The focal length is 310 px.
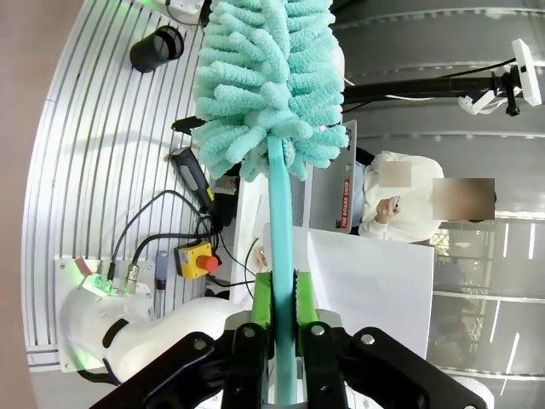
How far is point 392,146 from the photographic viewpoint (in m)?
2.39

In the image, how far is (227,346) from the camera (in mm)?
106

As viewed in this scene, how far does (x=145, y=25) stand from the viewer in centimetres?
60.6

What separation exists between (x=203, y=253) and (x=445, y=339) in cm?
209.9

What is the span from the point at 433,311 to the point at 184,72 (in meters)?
2.25

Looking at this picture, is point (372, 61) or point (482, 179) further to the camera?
point (372, 61)

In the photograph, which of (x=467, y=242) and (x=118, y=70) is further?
(x=467, y=242)

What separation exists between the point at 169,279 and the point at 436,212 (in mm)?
1193

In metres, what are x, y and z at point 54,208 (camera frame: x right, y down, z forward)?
(-0.410, -0.001, 0.479)

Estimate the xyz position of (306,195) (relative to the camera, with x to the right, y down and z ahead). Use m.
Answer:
(0.114, -0.045, 1.019)

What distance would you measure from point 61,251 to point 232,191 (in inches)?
18.11

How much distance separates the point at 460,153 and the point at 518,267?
3.206ft

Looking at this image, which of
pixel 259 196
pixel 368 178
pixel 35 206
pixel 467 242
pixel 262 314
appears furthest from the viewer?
pixel 467 242

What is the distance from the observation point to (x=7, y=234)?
0.31 metres

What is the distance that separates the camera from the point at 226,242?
83.9 centimetres

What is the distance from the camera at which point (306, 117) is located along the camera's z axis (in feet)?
0.58

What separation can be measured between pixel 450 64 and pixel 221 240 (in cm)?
239.5

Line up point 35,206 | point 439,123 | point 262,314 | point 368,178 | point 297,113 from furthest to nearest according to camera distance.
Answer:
point 439,123
point 368,178
point 35,206
point 297,113
point 262,314

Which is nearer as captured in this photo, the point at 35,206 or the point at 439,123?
the point at 35,206

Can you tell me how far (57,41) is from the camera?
33.5 cm

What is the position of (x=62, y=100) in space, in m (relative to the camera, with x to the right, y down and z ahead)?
(-0.406, -0.209, 0.475)

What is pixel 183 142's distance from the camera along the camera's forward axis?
2.428 ft

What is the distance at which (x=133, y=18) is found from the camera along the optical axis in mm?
575
